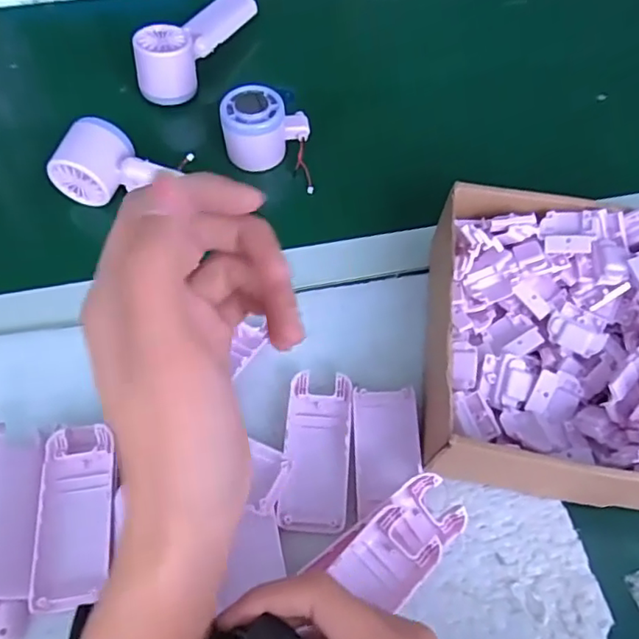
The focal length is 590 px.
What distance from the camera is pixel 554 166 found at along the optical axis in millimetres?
748

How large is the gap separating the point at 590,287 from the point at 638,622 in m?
0.214

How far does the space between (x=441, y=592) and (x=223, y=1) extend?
59.6 cm

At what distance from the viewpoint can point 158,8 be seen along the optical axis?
86.2 centimetres

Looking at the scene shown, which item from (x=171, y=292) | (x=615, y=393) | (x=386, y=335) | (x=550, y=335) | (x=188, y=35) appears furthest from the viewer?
(x=188, y=35)

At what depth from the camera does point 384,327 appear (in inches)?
18.10

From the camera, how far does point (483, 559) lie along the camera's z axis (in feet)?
1.219

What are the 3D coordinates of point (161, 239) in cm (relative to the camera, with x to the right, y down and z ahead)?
(-4.9, -2.5, 18.2)

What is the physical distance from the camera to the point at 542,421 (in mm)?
389

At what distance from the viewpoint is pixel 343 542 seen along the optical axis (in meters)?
0.341

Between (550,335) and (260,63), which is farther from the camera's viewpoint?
(260,63)

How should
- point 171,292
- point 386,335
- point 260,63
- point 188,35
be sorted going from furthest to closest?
point 260,63, point 188,35, point 386,335, point 171,292

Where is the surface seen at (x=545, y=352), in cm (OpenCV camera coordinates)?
(15.9, 2.3, 41.4)

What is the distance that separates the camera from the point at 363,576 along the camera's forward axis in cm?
33.6

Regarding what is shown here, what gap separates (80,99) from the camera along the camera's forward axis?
0.876 metres

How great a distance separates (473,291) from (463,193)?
7.2 cm

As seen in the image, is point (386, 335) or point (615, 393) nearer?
point (615, 393)

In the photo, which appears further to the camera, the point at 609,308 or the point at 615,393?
the point at 609,308

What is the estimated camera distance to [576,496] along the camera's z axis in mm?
391

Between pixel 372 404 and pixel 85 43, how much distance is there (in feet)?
2.439

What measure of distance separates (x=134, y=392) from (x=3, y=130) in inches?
31.42

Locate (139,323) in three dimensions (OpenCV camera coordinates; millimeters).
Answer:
(-56, 1, 183)
